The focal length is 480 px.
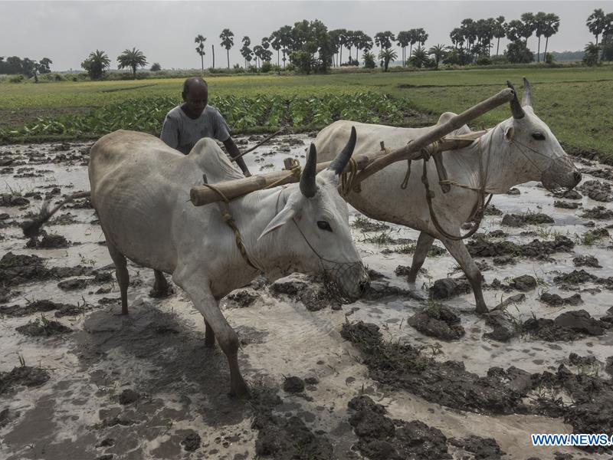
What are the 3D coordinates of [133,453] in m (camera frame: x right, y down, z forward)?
(-1.20, 1.55, 3.35)

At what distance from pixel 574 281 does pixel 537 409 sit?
2.72 meters

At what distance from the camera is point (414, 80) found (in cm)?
4598

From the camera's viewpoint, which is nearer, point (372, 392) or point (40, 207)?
point (372, 392)

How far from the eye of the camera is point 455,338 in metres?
4.77

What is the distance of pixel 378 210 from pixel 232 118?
57.4 ft

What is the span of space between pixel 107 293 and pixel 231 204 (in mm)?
2954

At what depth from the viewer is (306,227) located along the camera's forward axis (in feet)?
11.1

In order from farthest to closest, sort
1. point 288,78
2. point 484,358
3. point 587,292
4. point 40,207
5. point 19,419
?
1. point 288,78
2. point 40,207
3. point 587,292
4. point 484,358
5. point 19,419

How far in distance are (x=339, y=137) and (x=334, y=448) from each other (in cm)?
387

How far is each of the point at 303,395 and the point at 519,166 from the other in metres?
3.09

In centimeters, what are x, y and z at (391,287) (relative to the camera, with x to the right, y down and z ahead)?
(105, 72, 595)

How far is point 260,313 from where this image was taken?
5392 mm

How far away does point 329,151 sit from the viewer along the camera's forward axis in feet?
20.2

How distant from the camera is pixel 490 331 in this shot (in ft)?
16.0

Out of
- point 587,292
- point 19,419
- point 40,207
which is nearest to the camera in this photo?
point 19,419

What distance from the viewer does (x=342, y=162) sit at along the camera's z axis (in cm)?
363

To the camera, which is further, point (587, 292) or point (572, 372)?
point (587, 292)

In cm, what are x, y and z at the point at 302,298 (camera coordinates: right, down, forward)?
(-5, 81, 567)

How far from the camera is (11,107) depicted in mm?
29608

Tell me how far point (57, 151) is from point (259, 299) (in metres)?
13.6

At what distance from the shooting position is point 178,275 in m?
3.82

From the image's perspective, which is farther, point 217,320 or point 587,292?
point 587,292
